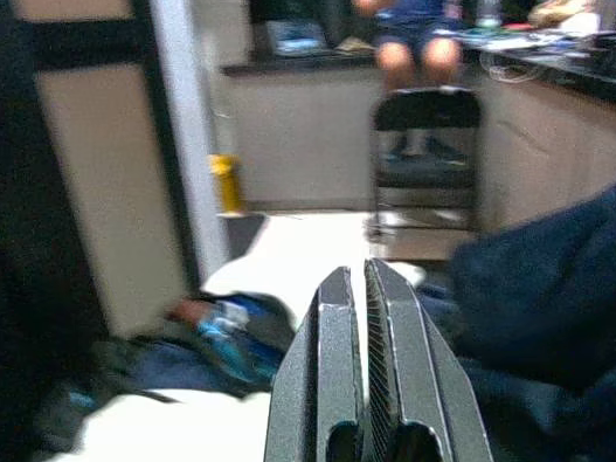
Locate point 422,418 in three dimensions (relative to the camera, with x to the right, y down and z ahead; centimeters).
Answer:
(1.6, 2.6, 6.7)

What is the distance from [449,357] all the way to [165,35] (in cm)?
111.9

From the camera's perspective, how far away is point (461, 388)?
7.3 cm

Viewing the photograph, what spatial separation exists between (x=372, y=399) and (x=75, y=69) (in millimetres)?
985

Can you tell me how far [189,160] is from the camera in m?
1.169

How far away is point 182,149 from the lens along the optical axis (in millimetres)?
1125

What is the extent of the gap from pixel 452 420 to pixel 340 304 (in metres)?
0.026

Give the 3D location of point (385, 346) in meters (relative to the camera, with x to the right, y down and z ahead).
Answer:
(0.013, 0.019, 0.080)

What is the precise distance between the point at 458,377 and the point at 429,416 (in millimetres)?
11

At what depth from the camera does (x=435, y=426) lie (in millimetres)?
66

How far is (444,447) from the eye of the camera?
0.064 metres

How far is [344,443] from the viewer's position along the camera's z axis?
0.215 ft

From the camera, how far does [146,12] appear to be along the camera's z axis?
975 millimetres

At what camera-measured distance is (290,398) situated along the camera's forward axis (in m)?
0.071

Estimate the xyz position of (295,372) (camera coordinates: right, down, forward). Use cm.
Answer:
(-0.2, 2.2, 7.5)

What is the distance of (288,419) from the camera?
2.69 inches

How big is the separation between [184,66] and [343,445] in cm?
119.3
